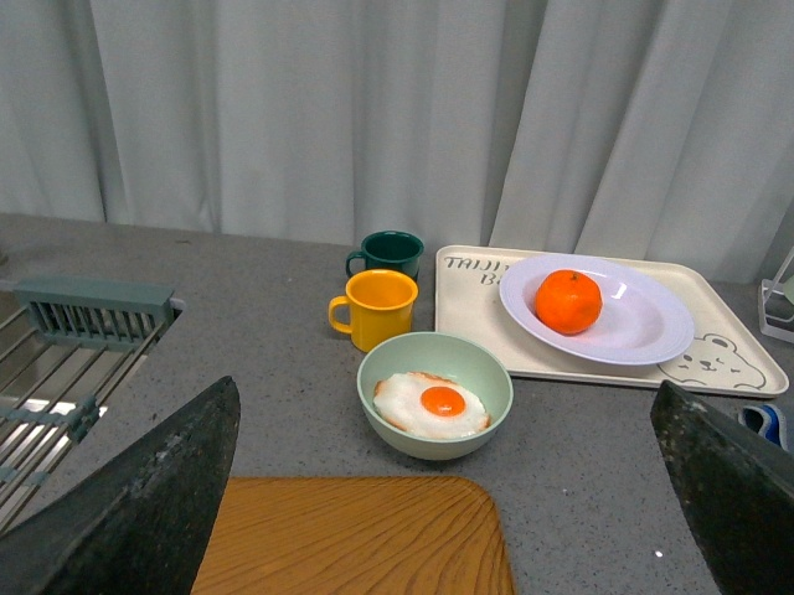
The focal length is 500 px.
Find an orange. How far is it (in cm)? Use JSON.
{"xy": [568, 303], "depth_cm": 55.2}
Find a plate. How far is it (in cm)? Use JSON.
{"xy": [643, 327], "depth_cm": 60.7}
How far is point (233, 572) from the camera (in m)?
0.326
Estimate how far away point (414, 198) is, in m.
0.715
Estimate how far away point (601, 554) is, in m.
0.360
